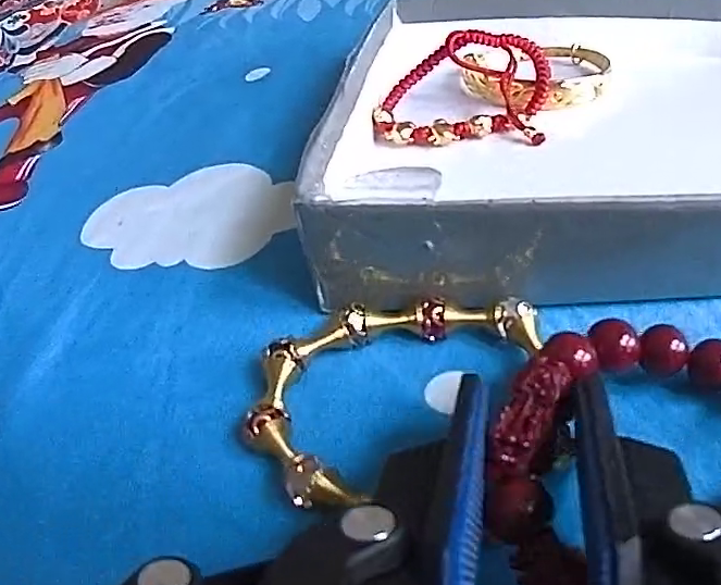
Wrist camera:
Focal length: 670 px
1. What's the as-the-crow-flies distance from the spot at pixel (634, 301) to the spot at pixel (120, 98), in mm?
Somewhere around 267 millimetres.
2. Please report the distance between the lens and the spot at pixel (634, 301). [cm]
It's about 15.4 centimetres away.
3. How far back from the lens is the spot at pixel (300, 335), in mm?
I'd estimate 166 millimetres.
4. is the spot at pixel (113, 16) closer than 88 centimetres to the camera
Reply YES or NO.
YES.
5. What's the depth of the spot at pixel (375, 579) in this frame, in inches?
The spot at pixel (375, 579) sits about 3.0 inches away.
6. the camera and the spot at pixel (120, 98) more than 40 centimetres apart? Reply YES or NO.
NO.
